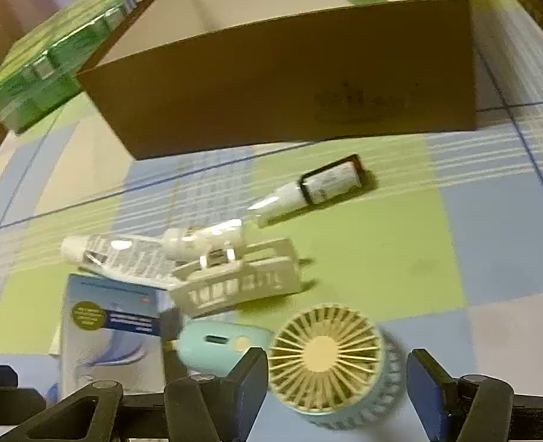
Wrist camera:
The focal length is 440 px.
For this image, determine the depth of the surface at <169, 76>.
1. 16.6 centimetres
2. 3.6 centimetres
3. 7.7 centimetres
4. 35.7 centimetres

4. 35.7 centimetres

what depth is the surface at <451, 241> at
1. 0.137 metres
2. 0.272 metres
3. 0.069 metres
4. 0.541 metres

2. 0.272 metres

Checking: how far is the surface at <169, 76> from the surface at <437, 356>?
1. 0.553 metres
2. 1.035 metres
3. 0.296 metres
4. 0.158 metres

3. 0.296 metres

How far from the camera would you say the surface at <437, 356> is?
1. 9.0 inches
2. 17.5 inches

1. 9.0 inches

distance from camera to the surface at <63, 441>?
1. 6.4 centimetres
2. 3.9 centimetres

1. 6.4 centimetres

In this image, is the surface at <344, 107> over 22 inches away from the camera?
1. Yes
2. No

2. No

